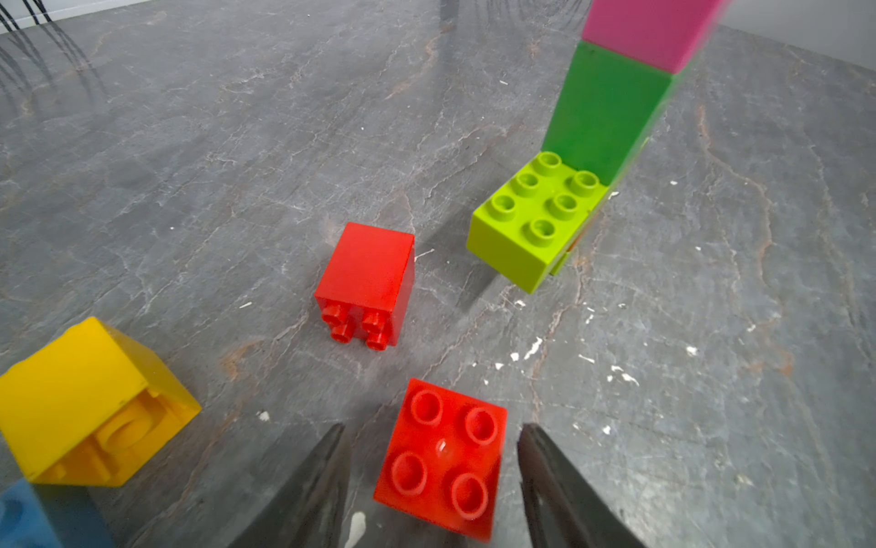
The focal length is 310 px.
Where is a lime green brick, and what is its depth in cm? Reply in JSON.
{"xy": [530, 219], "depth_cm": 11.1}
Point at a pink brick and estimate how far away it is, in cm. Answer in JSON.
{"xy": [655, 31], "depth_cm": 8.7}
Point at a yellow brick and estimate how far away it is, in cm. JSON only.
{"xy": [96, 404], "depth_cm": 9.4}
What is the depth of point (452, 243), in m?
0.18
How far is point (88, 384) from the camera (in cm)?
9.7
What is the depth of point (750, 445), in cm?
12.7
